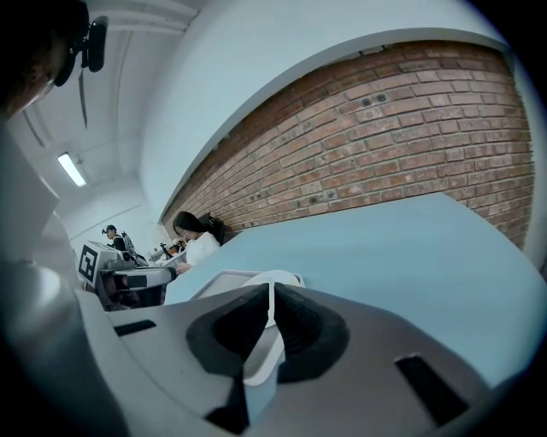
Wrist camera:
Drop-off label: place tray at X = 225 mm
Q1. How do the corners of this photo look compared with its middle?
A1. The corners are dark, while the middle is brighter.

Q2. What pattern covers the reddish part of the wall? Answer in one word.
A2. Brick

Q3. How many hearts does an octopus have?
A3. An octopus has three hearts.

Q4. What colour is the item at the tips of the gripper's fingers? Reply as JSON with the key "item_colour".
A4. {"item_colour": "white"}

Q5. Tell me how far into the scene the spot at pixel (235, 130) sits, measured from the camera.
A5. The camera is 73.4 cm from the spot at pixel (235, 130).

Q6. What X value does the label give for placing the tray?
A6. The label gives an X value of 225 mm.

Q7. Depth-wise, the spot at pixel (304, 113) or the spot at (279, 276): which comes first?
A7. The spot at (279, 276), I think.

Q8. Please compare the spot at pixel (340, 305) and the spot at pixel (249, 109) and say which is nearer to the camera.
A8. The spot at pixel (340, 305), it seems.

